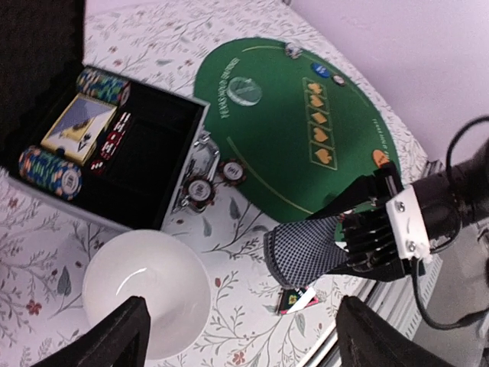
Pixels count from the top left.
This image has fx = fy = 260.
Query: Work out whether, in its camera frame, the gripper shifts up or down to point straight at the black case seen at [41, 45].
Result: Up.
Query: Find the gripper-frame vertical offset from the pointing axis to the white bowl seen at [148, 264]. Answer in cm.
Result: 9.7 cm down.
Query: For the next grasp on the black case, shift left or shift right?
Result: Left.
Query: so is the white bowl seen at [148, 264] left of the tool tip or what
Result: Yes.
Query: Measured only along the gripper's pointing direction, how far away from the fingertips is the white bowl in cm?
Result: 12.4 cm.
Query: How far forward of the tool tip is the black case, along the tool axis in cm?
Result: 18.5 cm.
